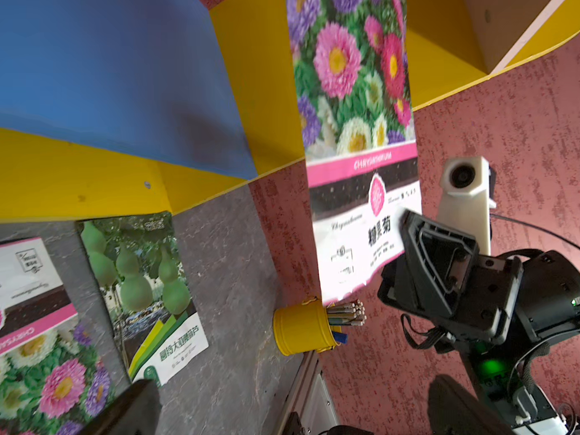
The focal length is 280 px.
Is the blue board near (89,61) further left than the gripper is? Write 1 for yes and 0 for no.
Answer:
1
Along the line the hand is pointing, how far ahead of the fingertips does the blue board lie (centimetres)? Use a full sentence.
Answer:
The approach-axis offset between the TCP and the blue board is 11.4 centimetres.
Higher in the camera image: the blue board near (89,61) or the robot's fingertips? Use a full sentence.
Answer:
In the camera image, the blue board near (89,61) appears higher than the robot's fingertips.
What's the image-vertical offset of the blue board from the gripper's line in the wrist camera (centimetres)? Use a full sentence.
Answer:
From the hand camera's perspective, the blue board is offset from the gripper centerline by 9.4 centimetres up.
